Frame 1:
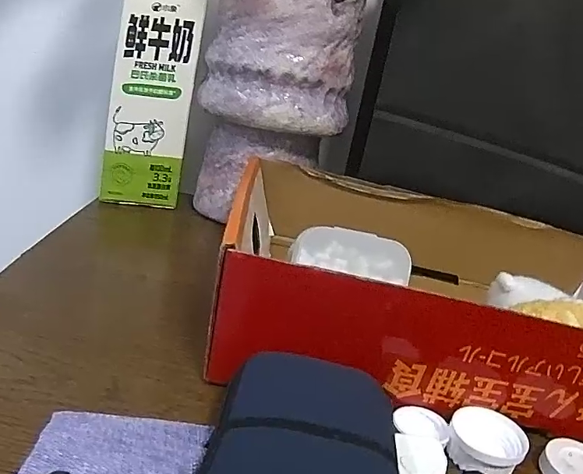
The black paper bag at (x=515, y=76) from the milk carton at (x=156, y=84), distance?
30.8cm
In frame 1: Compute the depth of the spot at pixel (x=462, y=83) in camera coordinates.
47.0cm
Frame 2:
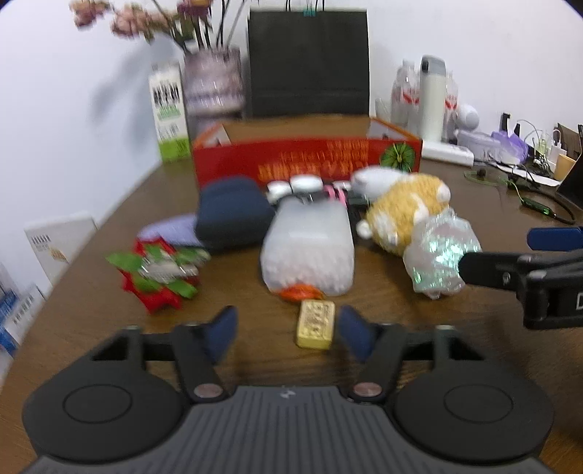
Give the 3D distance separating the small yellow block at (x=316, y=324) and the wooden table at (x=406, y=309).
7.1cm
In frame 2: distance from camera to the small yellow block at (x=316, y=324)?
16.4cm
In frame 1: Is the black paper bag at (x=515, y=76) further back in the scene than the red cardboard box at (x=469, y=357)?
Yes
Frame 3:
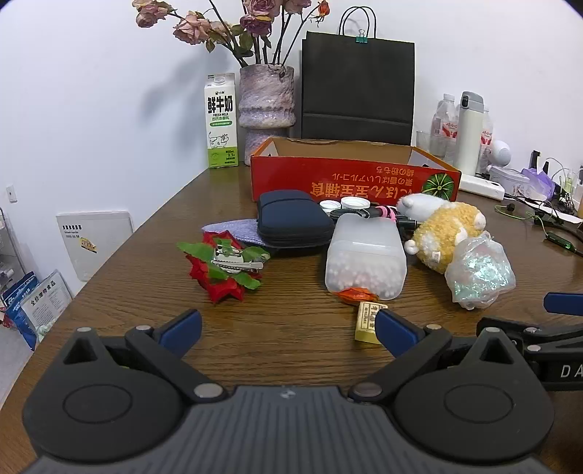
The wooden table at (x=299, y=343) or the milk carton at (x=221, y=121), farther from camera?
The milk carton
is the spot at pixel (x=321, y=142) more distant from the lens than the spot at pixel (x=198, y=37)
Yes
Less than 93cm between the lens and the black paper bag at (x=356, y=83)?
Yes
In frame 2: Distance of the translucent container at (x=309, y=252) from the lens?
18.3cm
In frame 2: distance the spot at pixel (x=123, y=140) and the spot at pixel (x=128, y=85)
16.1cm
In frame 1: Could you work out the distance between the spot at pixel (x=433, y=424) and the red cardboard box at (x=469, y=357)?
3.6cm
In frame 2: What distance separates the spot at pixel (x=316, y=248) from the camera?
18.2cm
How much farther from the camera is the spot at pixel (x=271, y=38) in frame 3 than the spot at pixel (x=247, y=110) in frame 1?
8.6cm
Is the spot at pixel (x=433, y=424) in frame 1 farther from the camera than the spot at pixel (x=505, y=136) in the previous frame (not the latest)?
No
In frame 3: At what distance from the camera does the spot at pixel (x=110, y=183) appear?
76.3cm
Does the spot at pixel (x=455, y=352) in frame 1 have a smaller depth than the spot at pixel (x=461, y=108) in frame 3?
Yes
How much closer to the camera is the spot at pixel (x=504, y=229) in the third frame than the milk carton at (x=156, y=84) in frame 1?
14.6cm
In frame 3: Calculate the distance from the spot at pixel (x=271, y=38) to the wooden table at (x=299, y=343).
70.0cm
